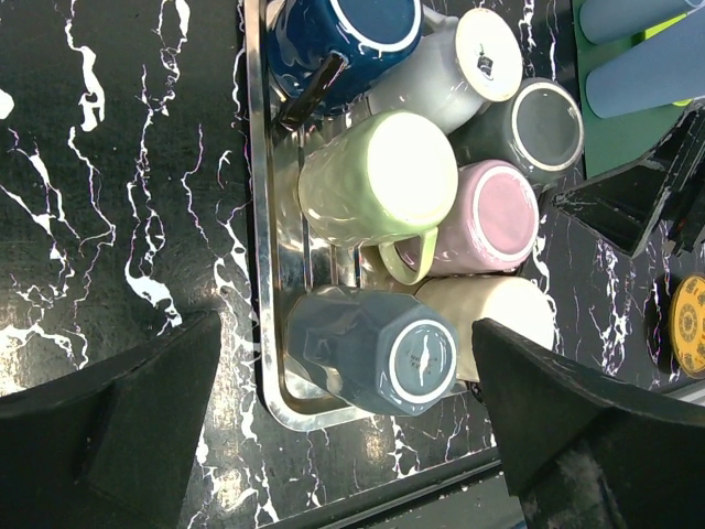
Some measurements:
(1) Say how far the tool tip is from the purple mug at column 488, row 231.
Solution: about 0.192 metres
(2) Along the approach direction, how far is the dark blue mug at column 372, row 33 past the fingertips?
Solution: about 0.200 metres
(3) How big is the sideways gap from the hand to the dark blue mug at column 372, row 33, and which way?
Solution: 0.012 metres to the right
